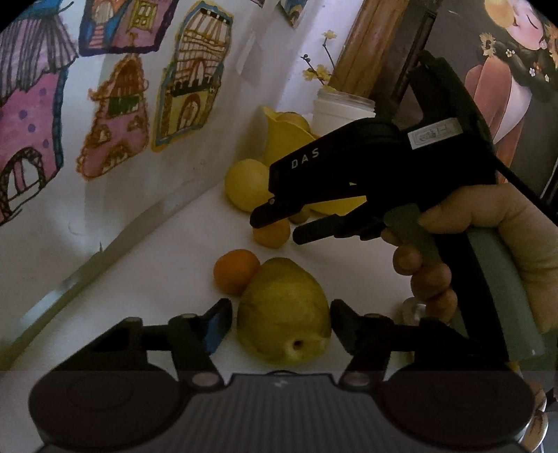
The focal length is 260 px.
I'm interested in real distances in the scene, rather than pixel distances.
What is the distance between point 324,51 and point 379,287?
0.382m

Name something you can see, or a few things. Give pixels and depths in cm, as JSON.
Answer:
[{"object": "white table", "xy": [157, 278], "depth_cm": 16.1}, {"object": "pear", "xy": [284, 311], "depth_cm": 12.7}]

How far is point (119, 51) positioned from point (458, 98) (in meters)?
0.168

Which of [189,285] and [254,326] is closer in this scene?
[254,326]

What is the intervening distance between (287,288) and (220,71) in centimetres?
17.0

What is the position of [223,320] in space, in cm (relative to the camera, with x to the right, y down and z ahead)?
(-3.1, 4.2, 13.1)

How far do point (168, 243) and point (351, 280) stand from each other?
17.5cm

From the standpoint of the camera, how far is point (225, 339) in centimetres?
14.9

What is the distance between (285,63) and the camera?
12.52 inches

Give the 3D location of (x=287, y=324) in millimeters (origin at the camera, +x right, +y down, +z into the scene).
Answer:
(3, 41, 124)

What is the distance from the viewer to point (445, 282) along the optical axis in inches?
4.49

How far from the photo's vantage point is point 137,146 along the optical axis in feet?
0.388

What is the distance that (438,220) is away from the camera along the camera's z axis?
0.114m

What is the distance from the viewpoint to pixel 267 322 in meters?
0.126

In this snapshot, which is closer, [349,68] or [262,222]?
[262,222]

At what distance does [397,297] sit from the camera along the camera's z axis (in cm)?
25.6

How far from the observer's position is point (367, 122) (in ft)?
0.399

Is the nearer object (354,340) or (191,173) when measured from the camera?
(354,340)
